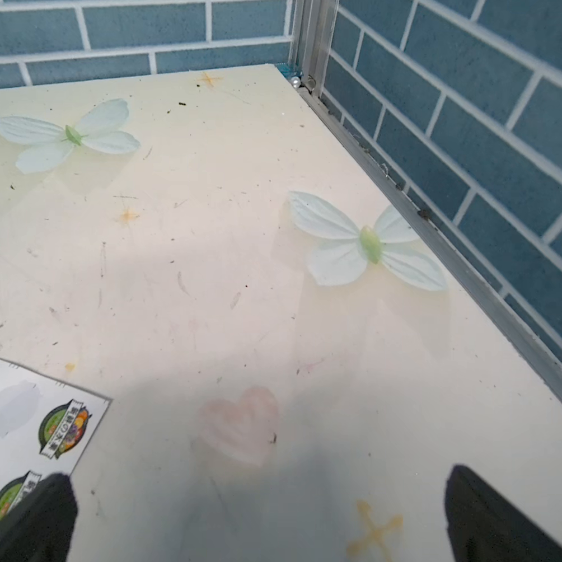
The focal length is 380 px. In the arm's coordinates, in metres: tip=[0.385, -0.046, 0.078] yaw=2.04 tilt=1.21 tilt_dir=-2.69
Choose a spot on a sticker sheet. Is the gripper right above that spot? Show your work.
Sticker sheet: pixel (2, 428)
Going straight down, the gripper lands at: (240, 541)
Error right in the picture ≈ -0.106 m
Error up in the picture ≈ 0.036 m
Picture right, in the arm's axes = (cos(yaw), sin(yaw)) = (cos(2.04), sin(2.04)) = (-0.452, 0.892)
Picture up, in the arm's axes = (-sin(yaw), cos(yaw)) = (-0.892, -0.452)
Move = error right × picture right + error up × picture up = -0.106 × (-0.452, 0.892) + 0.036 × (-0.892, -0.452) = (0.016, -0.111) m
New position = tip + move = (0.385, -0.046) + (0.016, -0.111) = (0.401, -0.157) m
Length of the move = √(0.016² + (-0.111)²) = 0.112 m
Lined up (within 0.02 m)? 0.112 ≥ 0.02, so no
